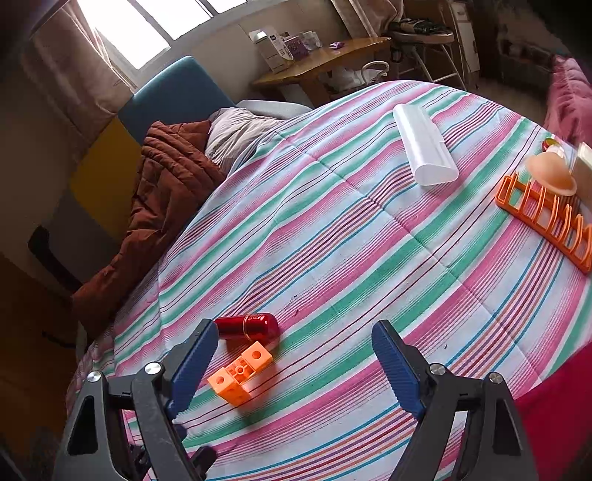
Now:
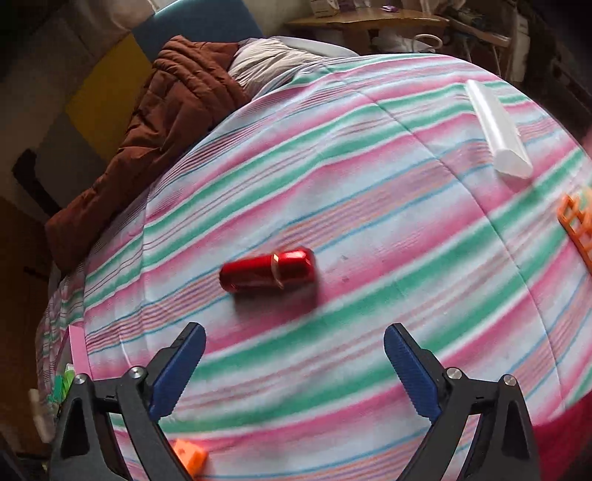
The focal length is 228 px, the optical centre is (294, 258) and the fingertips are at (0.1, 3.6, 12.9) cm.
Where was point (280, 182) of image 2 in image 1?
[250, 248]
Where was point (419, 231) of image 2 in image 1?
[350, 263]
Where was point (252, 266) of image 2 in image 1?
[234, 322]
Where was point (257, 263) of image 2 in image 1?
[237, 321]
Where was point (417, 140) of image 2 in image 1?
[350, 185]
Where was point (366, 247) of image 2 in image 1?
[310, 285]
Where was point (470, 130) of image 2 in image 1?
[397, 157]
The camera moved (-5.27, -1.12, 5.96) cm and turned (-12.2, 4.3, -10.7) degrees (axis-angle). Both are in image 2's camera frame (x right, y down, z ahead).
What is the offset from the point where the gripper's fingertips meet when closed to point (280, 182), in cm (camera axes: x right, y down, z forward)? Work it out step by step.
Same point in image 1: (250, 248)
Lens distortion: small
Without the rotation = (250, 248) rotated by (12.2, -4.3, 10.7) degrees = (237, 188)
Shift in x = 237 - 280 = -43 px
Pixels from centre = 237 - 294 = -57 px
Depth = (focal length · move right - pixels from centre · move ahead) / shift = (228 · (-5.27) - (-57) · 5.96) / (-43) = (-1201.56 - (-339.72)) / (-43) = -861.84 / (-43) = 20.0 cm
Right of the camera ≈ -1.3 cm
Down from the camera ≈ -6.9 cm
From the fingertips = (right, down, depth) - fingertips = (-1.3, -6.9, 20.0) - (0.1, 3.6, 12.9) = (-1.4, -10.5, 7.1) cm
Would closing now pinch that exact spot? no
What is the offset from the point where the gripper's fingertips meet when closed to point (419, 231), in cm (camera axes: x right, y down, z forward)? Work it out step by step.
Same point in image 1: (350, 263)
Lens distortion: too large to triangulate
Depth ≈ 14.6 cm
Right of the camera ≈ 9.0 cm
Down from the camera ≈ -1.9 cm
From the fingertips = (right, down, depth) - fingertips = (9.0, -1.9, 14.6) - (0.1, 3.6, 12.9) = (8.9, -5.5, 1.7) cm
Would closing now pinch that exact spot? no
